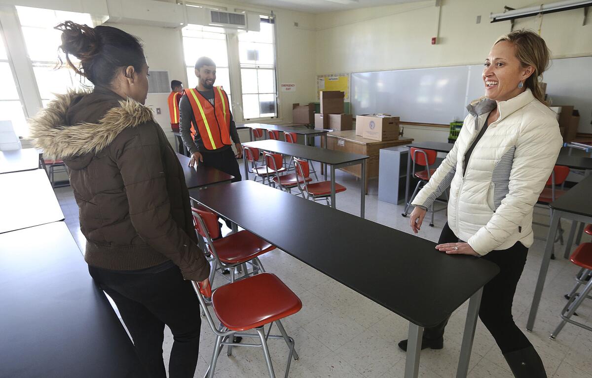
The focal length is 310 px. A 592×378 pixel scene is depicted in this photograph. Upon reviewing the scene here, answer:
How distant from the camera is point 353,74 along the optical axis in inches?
283

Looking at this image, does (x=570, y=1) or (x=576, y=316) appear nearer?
(x=576, y=316)

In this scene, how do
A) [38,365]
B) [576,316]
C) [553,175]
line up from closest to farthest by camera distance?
[38,365] < [576,316] < [553,175]

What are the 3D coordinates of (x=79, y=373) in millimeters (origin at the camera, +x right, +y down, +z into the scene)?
(-489, 417, 702)

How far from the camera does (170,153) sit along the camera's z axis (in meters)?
1.02

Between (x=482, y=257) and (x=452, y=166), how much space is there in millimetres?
434

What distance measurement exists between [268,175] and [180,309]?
2.87 meters

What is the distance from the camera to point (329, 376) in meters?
1.58

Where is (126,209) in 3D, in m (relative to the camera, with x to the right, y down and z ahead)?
(-0.52, 0.06, 0.96)

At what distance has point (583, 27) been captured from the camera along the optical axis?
13.9 ft

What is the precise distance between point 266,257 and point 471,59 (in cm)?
499

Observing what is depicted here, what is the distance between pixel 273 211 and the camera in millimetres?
1732

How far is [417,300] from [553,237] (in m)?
1.25

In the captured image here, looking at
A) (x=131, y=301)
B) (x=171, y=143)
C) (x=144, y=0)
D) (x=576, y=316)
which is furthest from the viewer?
(x=171, y=143)

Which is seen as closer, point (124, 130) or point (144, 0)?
point (124, 130)

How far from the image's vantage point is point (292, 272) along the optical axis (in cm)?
255

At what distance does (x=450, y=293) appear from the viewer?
98cm

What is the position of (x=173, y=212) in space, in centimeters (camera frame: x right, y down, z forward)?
(-42, 8, 106)

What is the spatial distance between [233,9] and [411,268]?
683 centimetres

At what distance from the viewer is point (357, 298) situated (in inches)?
85.8

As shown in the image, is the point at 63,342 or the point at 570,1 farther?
the point at 570,1

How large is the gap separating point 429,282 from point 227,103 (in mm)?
2453

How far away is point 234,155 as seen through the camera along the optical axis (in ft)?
9.71
